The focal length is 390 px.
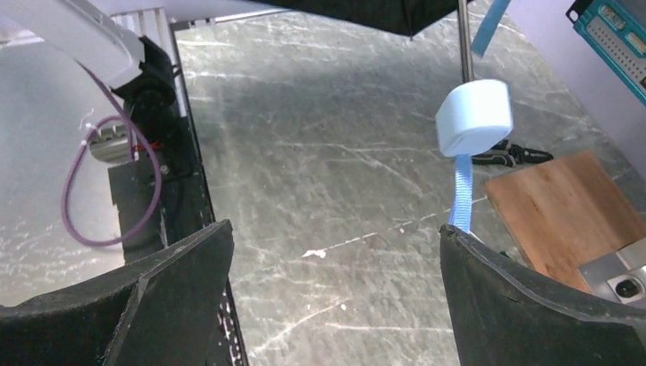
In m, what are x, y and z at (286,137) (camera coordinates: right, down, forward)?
(-0.059, -0.075, 0.645)

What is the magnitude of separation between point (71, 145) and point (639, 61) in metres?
0.739

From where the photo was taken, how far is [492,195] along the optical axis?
0.594 metres

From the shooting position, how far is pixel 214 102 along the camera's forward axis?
676 mm

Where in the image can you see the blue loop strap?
(463, 194)

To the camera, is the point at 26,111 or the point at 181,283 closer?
the point at 181,283

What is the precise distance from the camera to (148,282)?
9.0 centimetres

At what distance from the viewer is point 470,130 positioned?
171 mm

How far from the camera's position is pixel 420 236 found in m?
0.567

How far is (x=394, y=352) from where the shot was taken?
488 mm

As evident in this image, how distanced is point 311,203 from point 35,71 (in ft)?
1.755

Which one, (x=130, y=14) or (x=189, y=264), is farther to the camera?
(x=130, y=14)

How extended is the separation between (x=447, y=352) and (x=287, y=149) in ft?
1.247

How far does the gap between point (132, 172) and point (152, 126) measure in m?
0.077

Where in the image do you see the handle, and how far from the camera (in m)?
(473, 118), 0.169 m

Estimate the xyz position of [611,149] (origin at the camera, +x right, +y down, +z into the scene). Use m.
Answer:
(0.527, -0.061, 0.661)

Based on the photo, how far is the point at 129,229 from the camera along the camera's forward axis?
553 mm

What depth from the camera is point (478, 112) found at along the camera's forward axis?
16.8 centimetres

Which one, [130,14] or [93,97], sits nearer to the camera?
[93,97]
